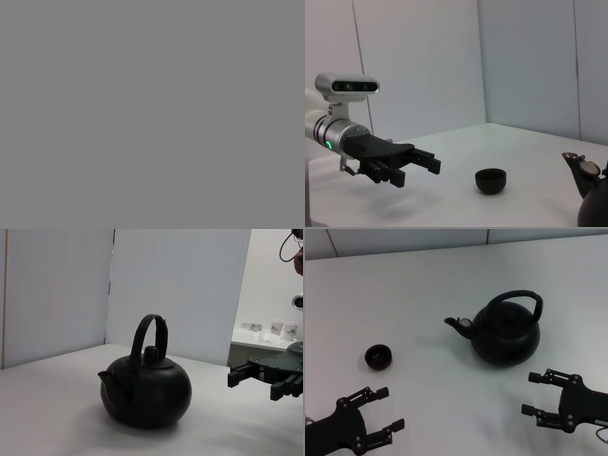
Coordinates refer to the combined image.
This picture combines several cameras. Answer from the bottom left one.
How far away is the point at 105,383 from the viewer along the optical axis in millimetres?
343

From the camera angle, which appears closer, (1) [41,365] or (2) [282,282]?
(1) [41,365]

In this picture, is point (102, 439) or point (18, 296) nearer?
point (102, 439)

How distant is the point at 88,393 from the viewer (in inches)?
20.02

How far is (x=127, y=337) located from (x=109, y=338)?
0.07 meters

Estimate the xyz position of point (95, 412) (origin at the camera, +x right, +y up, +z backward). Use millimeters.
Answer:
(-80, -104, -438)

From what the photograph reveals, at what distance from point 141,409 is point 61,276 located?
456 millimetres

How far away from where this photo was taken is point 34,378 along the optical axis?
1.821 ft

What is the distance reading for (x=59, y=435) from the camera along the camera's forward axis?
1.185 ft

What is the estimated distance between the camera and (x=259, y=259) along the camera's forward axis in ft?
7.15

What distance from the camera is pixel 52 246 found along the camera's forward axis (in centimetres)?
65.1

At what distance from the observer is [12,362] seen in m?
0.61

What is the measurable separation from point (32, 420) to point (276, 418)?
387mm

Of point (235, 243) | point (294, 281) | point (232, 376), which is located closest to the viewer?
point (232, 376)

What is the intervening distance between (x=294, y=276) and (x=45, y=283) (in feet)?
6.51

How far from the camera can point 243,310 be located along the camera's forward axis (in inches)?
89.81

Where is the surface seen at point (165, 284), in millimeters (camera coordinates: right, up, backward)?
(50, 174, -856)

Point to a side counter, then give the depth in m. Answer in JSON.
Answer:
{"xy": [242, 337], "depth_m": 1.900}
